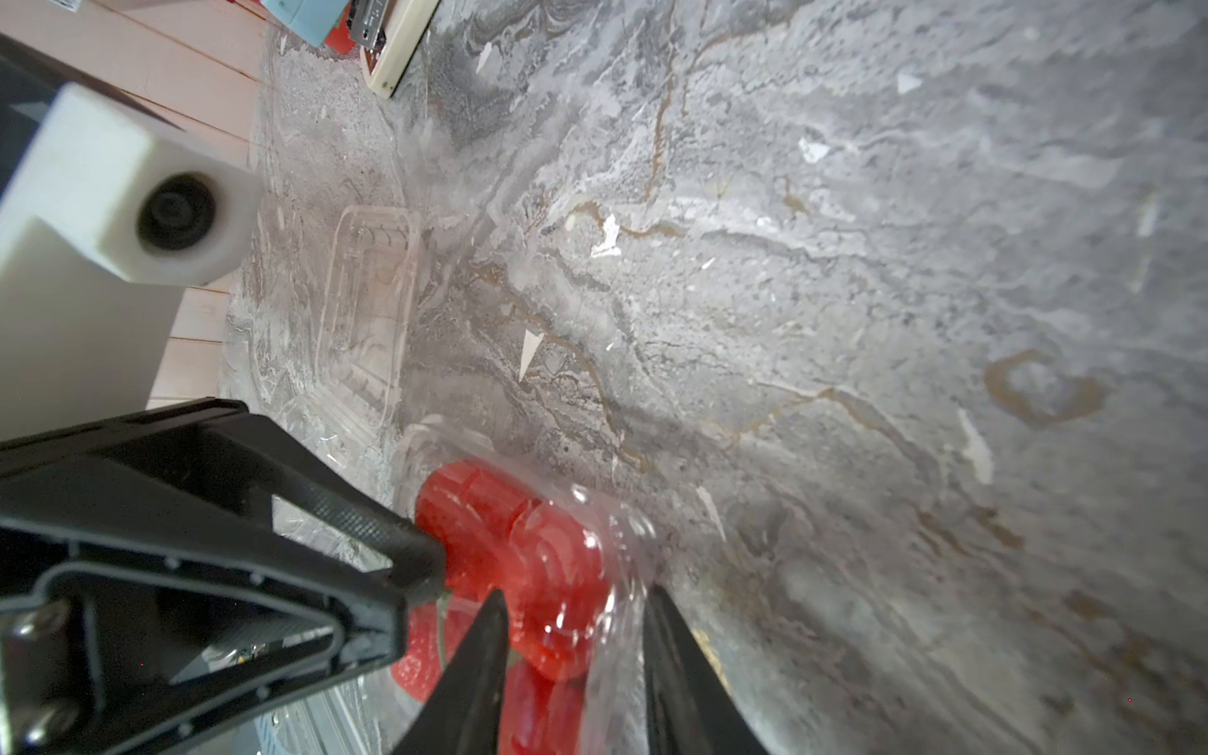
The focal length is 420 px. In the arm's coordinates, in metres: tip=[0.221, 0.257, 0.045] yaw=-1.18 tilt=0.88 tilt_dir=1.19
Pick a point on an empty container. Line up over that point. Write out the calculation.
Empty container: pixel (369, 306)
Where the gripper would land: (661, 573)
Offset right in the picture ≈ -0.198 m
Offset up in the picture ≈ 0.103 m
Picture right, in the arm's axes = (cos(yaw), sin(yaw)) = (cos(-1.18), sin(-1.18)) = (0.381, -0.925)
Picture up, in the arm's axes = (-sin(yaw), cos(yaw)) = (0.925, 0.381)
Move = offset right * picture right + offset up * picture up = -0.198 * (0.381, -0.925) + 0.103 * (0.925, 0.381) = (0.020, 0.222) m
New position = tip + move = (0.221, 0.257) + (0.020, 0.222) = (0.241, 0.479) m
Distance to move = sqrt(0.020^2 + 0.222^2) = 0.223 m
Lined up to begin with (within 0.02 m)? 0.223 >= 0.02, so no
